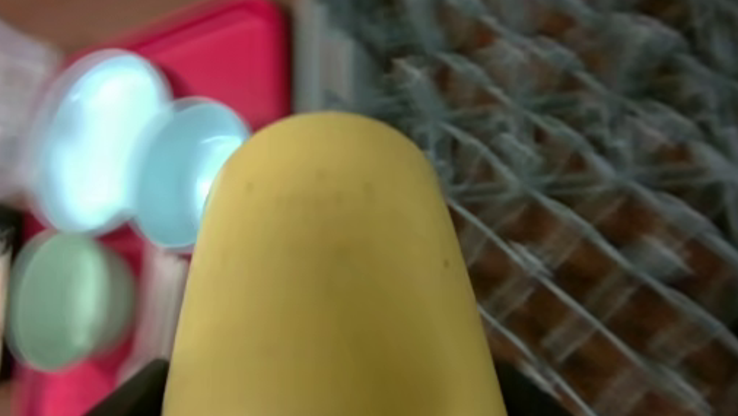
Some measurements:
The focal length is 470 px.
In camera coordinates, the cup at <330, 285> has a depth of 7.3 cm.
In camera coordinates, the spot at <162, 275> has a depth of 39.5 cm.
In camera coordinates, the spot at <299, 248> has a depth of 7.7 cm.
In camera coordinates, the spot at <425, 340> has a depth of 7.2 cm.
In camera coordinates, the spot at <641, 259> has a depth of 28.1 cm.
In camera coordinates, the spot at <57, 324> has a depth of 41.9 cm.
